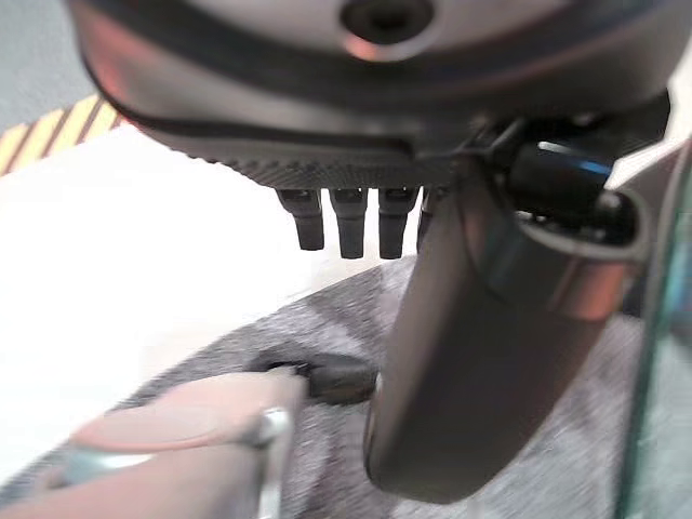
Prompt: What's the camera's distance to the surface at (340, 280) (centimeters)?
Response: Looks like 52.7 cm.

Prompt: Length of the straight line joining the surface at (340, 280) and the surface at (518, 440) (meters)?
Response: I'd say 0.454 m.

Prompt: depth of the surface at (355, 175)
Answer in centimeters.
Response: I'd say 7.6 cm.

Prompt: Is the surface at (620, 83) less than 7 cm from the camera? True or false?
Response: true

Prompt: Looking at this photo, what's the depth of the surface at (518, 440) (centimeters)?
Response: Somewhere near 7.9 cm.

